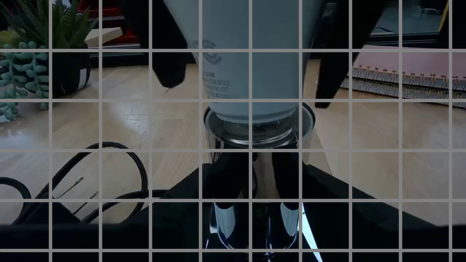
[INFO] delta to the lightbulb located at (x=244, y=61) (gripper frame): Left 1 cm, then up 5 cm, then back 3 cm
